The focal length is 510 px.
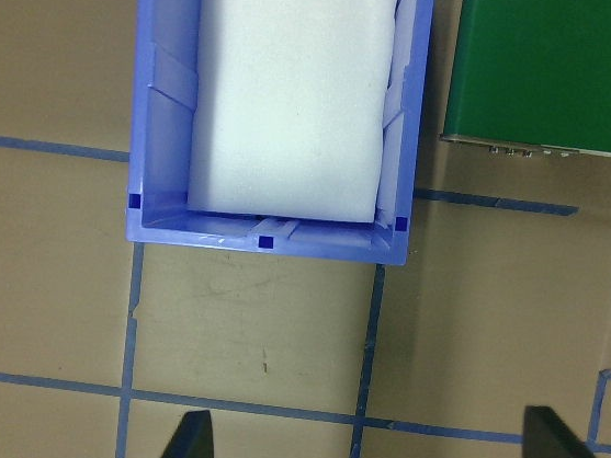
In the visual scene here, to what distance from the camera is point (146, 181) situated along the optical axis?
0.372 meters

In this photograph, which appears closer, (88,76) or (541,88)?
(541,88)

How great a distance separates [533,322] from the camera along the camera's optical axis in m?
0.496

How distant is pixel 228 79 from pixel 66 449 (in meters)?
0.415

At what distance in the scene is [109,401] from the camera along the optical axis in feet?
1.731

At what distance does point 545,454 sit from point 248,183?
14.50 inches

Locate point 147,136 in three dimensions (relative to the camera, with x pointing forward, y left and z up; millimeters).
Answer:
(366, 112, 66)

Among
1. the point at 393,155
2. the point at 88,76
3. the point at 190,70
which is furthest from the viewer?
the point at 88,76

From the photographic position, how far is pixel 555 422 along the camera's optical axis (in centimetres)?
12.5

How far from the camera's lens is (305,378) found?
1.685ft

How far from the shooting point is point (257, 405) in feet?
1.704

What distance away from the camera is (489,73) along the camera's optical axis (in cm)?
41.0

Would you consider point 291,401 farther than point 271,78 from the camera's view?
Yes

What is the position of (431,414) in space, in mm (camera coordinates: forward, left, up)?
(510, -129, -190)

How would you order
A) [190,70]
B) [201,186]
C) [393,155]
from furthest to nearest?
[201,186] → [190,70] → [393,155]

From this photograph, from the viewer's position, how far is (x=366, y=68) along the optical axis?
17.61 inches

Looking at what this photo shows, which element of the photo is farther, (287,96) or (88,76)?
(88,76)

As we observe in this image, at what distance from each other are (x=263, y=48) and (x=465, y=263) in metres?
0.277

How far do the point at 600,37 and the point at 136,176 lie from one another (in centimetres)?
37.8

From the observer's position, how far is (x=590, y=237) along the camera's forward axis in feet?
1.592

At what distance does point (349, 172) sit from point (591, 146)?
202 millimetres

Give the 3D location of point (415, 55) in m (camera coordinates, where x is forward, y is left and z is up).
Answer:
(0.351, -0.076, 0.120)

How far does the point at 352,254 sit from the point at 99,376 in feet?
1.065
